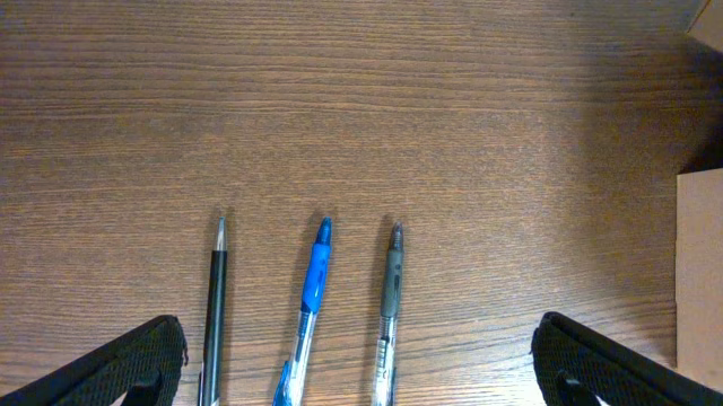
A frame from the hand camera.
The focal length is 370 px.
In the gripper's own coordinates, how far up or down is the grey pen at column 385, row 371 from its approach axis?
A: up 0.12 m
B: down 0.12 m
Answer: B
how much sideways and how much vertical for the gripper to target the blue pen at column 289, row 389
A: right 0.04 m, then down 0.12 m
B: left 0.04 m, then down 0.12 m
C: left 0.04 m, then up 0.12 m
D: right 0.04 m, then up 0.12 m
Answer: B
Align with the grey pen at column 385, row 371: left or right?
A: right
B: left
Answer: A
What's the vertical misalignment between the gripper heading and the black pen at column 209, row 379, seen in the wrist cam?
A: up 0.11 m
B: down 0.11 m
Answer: B
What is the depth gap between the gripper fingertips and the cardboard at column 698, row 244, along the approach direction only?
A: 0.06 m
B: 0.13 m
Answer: B
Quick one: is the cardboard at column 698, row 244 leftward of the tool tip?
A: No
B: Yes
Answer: A
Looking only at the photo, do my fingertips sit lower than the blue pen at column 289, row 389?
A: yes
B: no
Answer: B
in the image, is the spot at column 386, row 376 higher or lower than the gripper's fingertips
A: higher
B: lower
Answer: B
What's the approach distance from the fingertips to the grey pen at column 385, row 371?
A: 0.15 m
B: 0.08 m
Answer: B
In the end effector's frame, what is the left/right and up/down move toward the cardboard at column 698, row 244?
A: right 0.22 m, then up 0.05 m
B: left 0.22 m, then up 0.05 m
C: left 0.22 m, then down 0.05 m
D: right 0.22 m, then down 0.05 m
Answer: D
